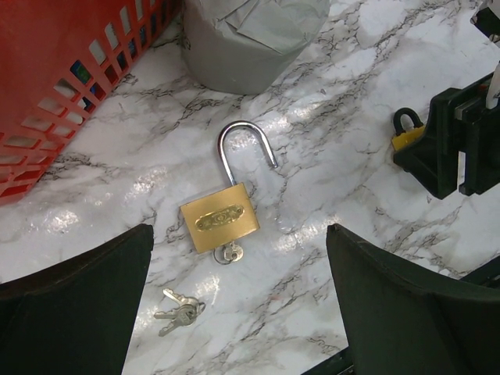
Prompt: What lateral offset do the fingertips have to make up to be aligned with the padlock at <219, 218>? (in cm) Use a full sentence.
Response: Compared with the fingertips, the padlock at <219, 218> sits off to the side by 2.5 centimeters to the left.

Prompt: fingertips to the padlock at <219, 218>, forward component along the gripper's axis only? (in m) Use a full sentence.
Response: The approach-axis offset between the TCP and the padlock at <219, 218> is 0.089 meters.

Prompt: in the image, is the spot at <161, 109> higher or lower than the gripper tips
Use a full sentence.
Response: The spot at <161, 109> is higher in the image.

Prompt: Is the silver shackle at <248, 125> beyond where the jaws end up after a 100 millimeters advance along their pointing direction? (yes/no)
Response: Yes

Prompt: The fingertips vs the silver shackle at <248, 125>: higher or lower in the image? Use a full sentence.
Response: The fingertips are lower in the image.

